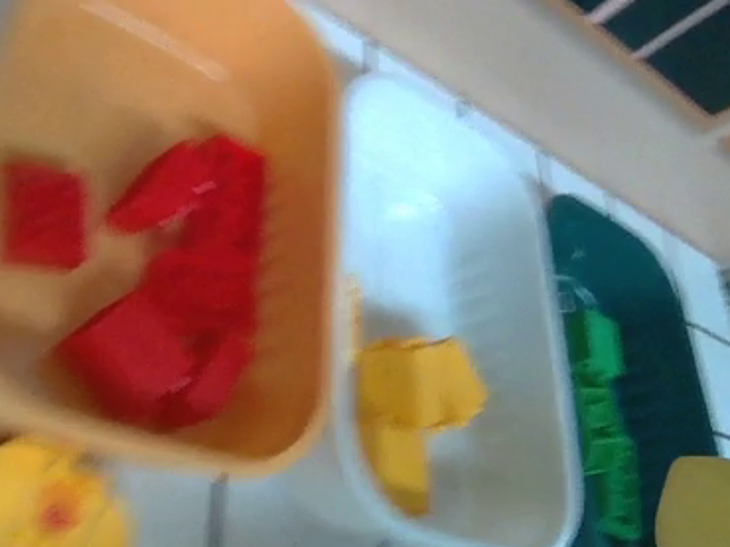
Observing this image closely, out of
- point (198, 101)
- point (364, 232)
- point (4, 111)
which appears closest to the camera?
point (4, 111)

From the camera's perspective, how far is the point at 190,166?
1.138ft

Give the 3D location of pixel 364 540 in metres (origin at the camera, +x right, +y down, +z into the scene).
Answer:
(-0.002, 0.129, 0.393)

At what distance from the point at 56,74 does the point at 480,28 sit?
30.9 cm

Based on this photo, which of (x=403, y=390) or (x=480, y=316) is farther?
(x=480, y=316)

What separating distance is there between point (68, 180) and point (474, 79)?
1.191ft

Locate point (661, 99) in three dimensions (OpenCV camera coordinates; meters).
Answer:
(0.227, -0.135, 0.623)

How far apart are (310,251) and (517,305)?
167mm

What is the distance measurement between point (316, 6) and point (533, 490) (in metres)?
0.325

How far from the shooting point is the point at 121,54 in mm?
376

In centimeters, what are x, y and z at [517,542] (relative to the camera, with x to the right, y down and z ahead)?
(7.2, 12.8, 39.7)

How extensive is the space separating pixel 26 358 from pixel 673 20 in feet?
1.552

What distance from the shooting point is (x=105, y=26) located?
373 mm

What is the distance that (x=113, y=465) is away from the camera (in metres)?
0.311

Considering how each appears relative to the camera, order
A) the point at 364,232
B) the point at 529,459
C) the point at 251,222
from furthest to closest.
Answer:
the point at 364,232
the point at 529,459
the point at 251,222

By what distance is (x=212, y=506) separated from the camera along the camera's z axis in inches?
13.30

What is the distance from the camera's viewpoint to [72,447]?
0.269m

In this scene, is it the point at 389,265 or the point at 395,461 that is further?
the point at 389,265

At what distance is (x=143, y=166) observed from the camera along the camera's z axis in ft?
1.196

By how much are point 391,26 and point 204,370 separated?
31.5 centimetres

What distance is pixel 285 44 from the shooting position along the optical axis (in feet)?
1.304

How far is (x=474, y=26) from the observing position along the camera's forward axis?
541mm

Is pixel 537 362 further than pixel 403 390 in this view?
Yes
